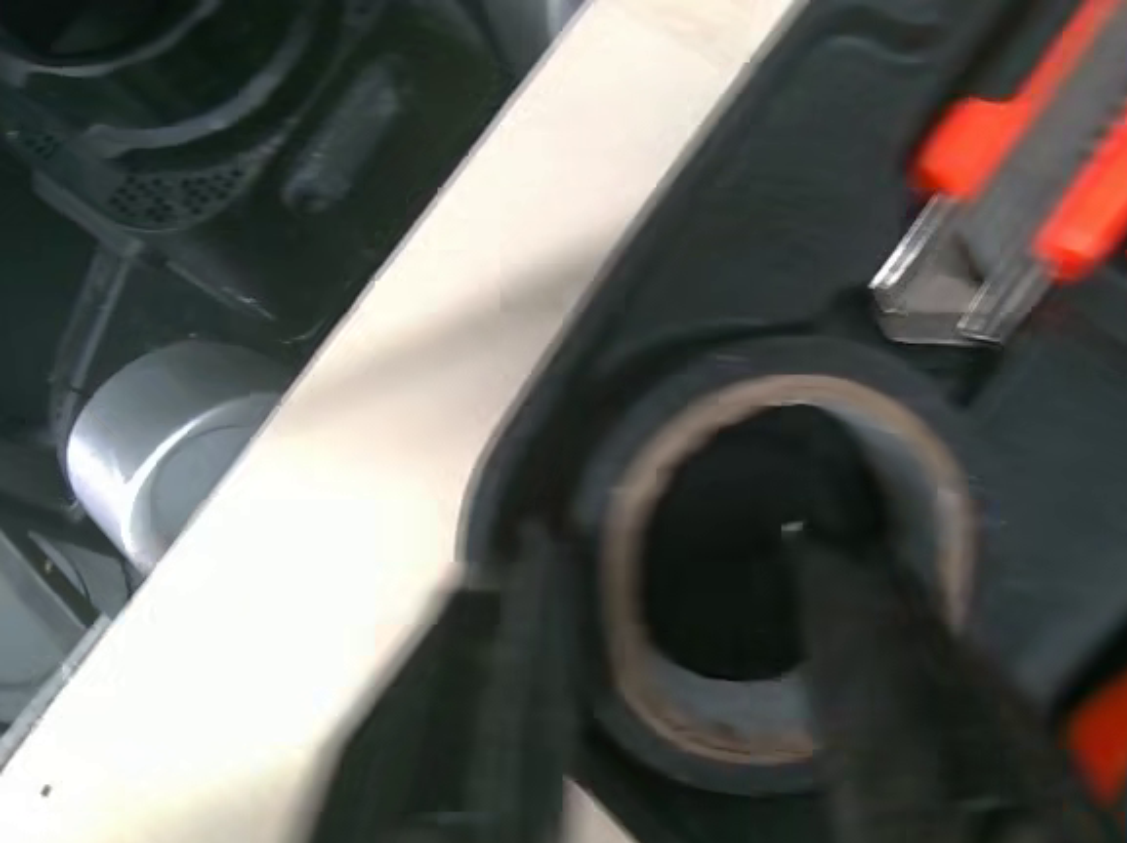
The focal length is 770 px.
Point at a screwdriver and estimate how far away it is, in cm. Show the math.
Position in the image: (1040, 176)
Opposite edges: (1010, 95), (1124, 237)
Apparent span = √((1124 - 1010)² + (237 - 95)²) = 182 px
Physical span ≈ 2.5 cm
Depth = focal length × physical span / apparent span = 770 × 2.5 / 182 = 10.6 cm
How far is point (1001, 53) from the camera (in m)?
0.110
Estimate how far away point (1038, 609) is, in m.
0.103
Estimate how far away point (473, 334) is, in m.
0.140
